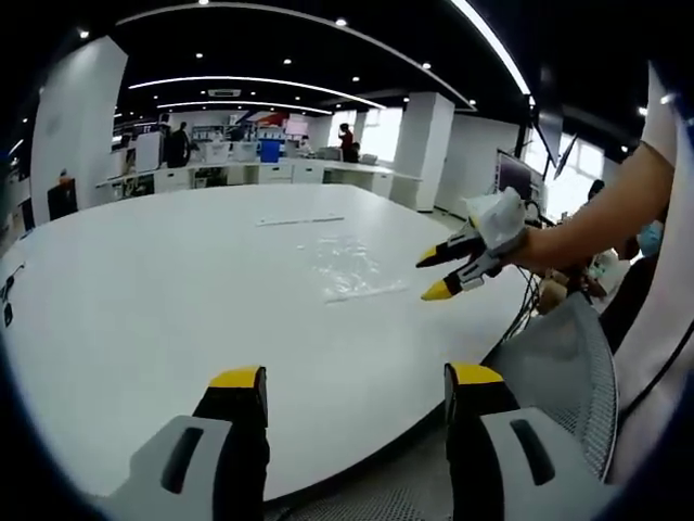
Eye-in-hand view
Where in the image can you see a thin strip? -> column 300, row 220
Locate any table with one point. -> column 163, row 293
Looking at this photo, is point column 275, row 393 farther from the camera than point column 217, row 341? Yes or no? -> no
